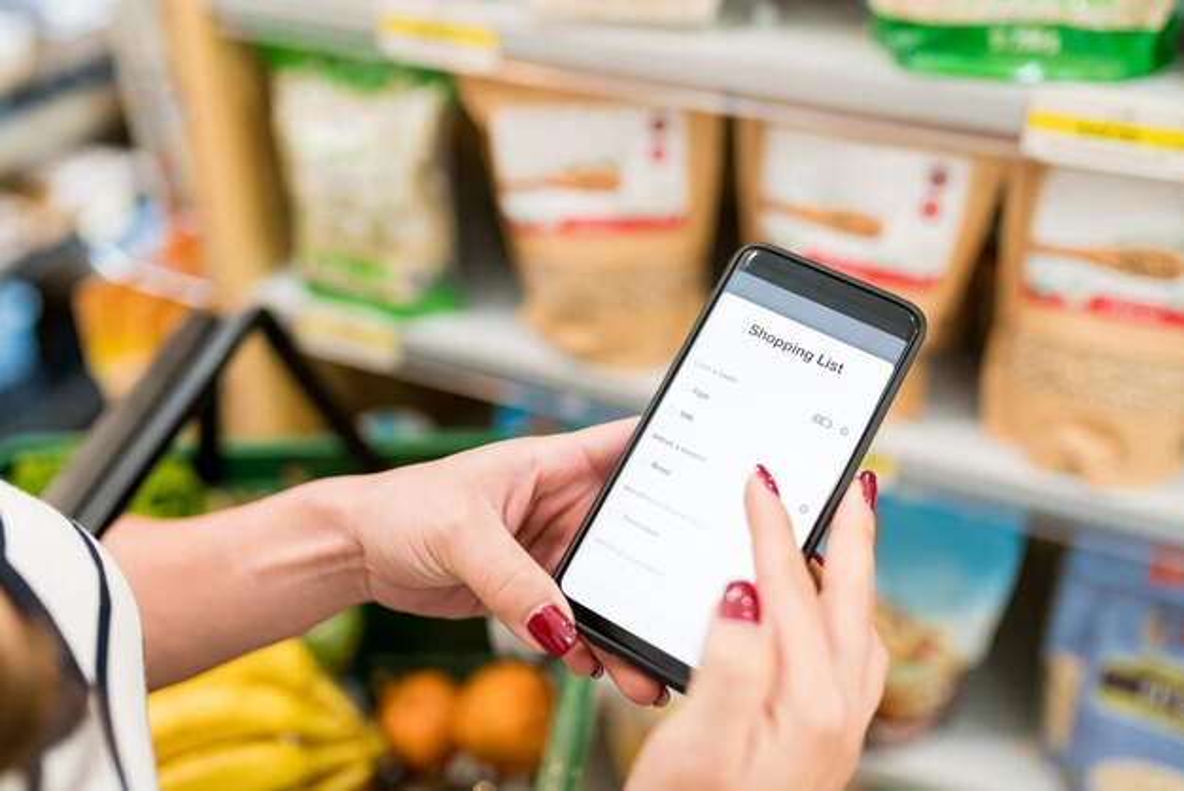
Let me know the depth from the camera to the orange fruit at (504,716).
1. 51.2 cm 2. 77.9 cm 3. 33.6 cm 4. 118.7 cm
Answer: 4
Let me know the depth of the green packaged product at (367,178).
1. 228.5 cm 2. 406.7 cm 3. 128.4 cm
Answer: 3
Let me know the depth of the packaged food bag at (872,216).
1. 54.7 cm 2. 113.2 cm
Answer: 2
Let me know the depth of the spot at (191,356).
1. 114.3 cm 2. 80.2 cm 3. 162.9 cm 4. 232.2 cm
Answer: 1
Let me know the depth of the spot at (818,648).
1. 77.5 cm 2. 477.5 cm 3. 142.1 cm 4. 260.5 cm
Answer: 1
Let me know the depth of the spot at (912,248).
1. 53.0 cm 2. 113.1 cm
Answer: 2
